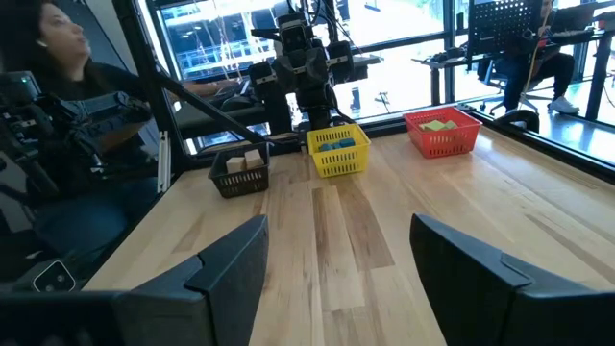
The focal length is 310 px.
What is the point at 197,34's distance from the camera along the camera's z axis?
3466 millimetres

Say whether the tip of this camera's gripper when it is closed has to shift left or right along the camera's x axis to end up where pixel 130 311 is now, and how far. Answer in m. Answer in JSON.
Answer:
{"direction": "left", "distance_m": 0.033}

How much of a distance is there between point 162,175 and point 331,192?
395 mm

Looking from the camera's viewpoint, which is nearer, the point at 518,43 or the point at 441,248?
the point at 441,248

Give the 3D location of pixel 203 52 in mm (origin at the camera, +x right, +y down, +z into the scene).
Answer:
(-1260, -1379, 3538)

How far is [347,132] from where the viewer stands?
70.8 centimetres

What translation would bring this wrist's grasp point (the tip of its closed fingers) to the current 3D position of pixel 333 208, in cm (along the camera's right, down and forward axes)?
(2.1, 3.6, 38.8)

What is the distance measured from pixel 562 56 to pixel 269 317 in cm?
338.3

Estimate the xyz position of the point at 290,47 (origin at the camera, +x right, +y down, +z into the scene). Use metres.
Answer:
(-0.043, -0.234, 0.580)

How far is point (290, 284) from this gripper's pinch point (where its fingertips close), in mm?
278

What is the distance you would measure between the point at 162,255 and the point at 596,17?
3.577 m

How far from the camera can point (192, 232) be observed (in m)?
0.503

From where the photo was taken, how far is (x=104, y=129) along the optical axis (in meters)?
0.774

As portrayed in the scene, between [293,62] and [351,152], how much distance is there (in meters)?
0.196

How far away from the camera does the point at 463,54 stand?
2.546m

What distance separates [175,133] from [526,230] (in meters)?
0.711

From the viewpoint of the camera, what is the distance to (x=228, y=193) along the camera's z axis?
0.585 meters

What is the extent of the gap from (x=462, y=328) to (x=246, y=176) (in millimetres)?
521

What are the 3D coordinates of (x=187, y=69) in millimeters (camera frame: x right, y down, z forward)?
(-1480, -1218, 3648)

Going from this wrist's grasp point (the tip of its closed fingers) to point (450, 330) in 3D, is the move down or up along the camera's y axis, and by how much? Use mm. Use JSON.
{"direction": "down", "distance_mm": 23}

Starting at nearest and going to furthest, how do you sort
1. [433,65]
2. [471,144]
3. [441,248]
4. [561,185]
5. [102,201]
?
[441,248]
[561,185]
[471,144]
[102,201]
[433,65]

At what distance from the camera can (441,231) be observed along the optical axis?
88 mm

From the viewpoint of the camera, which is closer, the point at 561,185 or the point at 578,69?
the point at 561,185

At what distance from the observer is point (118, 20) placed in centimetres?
63.8

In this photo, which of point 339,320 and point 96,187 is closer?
point 339,320

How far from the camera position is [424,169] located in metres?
0.569

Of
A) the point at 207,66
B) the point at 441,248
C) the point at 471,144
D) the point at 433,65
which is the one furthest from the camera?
the point at 207,66
